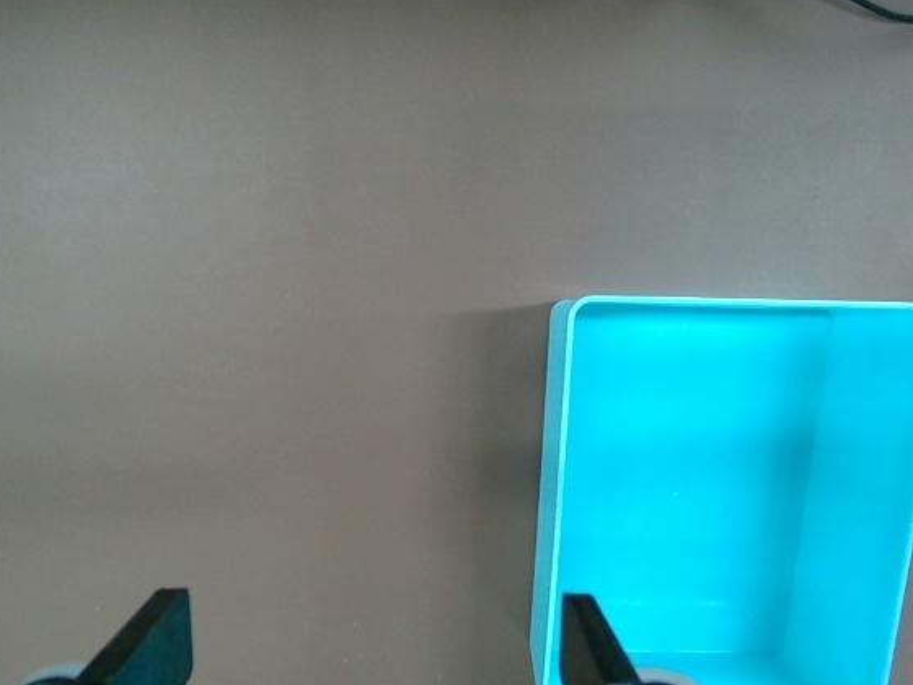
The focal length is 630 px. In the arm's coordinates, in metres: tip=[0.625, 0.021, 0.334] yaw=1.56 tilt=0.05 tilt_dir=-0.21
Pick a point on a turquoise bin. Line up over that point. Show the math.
Turquoise bin: pixel (736, 444)
Where the gripper would land: (408, 385)
Offset right in the picture: about 0.262 m
Offset up in the picture: about -0.051 m
Picture right, in the arm's axes = (cos(yaw), sin(yaw)) = (cos(1.56), sin(1.56)) = (0.011, 1.000)
Picture up, in the arm's axes = (-sin(yaw), cos(yaw)) = (-1.000, 0.011)
Move = offset right * picture right + offset up * picture up = 0.262 * (0.011, 1.000) + (-0.051) * (-1.000, 0.011) = (0.054, 0.261) m
Goal = tip + move = (0.625, 0.021) + (0.054, 0.261) = (0.679, 0.282) m
Length of the move = sqrt(0.054^2 + 0.261^2) = 0.267 m
Already lined up (within 0.02 m)? 0.267 >= 0.02, so no
